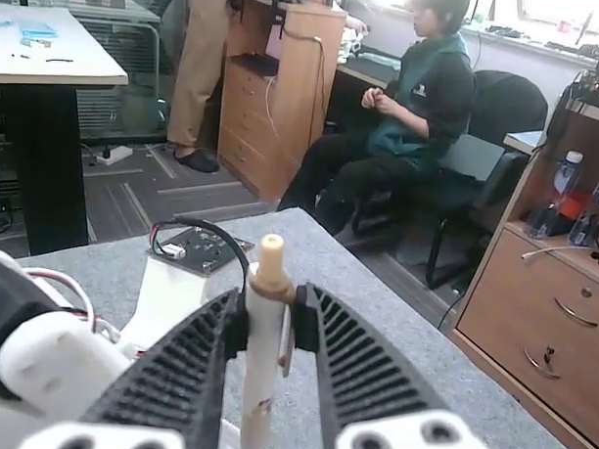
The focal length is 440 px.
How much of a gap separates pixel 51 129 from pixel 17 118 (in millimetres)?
76

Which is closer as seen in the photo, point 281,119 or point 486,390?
point 486,390

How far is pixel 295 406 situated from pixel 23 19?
1.480 metres

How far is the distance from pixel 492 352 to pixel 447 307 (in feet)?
0.893

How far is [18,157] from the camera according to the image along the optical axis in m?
1.104

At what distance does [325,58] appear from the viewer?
66.19 inches

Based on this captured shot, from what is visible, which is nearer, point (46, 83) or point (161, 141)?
point (46, 83)

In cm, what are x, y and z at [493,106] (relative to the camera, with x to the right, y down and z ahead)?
(63.3, -38.6, 145.5)

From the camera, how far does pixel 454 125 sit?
4.393 feet

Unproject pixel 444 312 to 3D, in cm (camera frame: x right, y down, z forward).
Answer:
(47.5, 28.8, 146.3)

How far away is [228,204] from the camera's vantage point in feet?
6.056

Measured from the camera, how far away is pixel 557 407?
3.602ft

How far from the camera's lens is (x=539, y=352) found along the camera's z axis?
1.111 meters

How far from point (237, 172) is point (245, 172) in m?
0.071

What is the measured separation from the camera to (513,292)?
1142 millimetres

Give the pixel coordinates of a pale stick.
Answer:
(265,362)

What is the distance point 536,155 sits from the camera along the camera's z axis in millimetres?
1015

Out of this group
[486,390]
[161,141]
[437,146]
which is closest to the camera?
[486,390]
